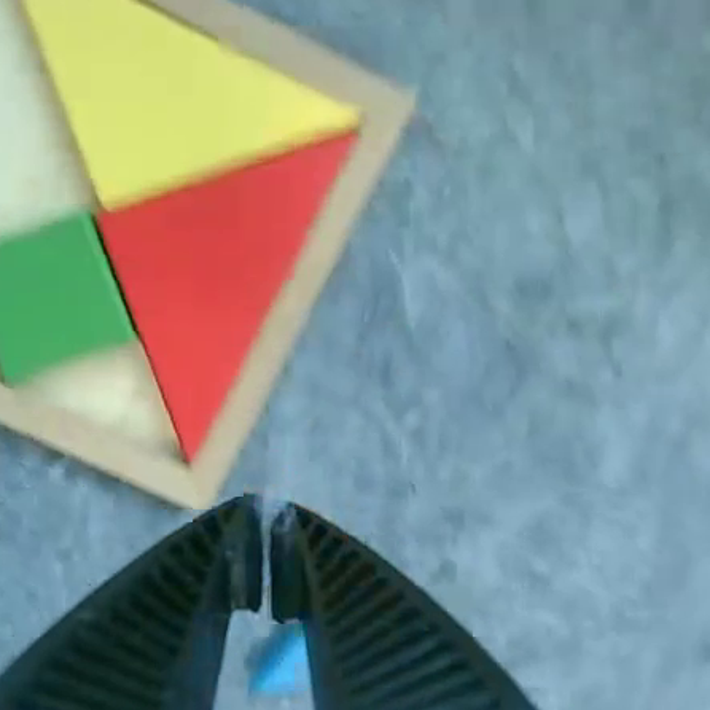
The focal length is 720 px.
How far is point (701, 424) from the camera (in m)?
0.195
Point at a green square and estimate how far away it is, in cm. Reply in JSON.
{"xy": [42, 287], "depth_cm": 17.5}
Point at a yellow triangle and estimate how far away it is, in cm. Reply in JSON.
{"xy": [169, 107], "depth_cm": 17.3}
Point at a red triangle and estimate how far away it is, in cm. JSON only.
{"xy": [204, 253], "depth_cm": 17.6}
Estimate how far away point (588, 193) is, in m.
0.187
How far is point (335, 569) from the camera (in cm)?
11.0
